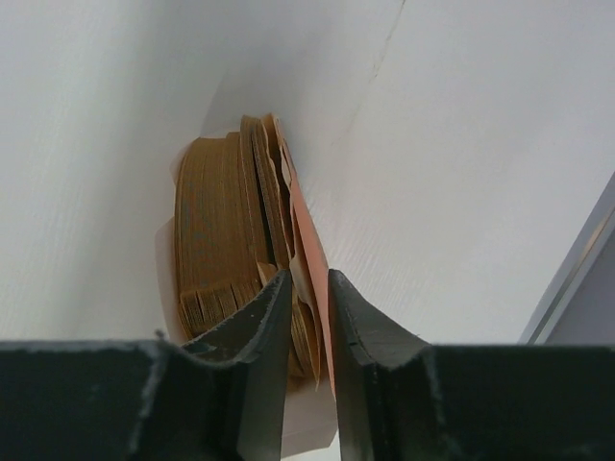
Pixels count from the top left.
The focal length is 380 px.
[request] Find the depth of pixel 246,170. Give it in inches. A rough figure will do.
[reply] I'd estimate 7 in.
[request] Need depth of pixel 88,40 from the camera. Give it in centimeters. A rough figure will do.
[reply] Estimated at 22 cm.
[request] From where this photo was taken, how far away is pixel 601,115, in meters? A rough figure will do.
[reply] 0.29 m, roughly.
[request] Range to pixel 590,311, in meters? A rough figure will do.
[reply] I'd estimate 0.36 m.
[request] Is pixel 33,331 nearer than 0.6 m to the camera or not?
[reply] Yep.
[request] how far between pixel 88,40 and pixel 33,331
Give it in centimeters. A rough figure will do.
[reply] Close to 19 cm.
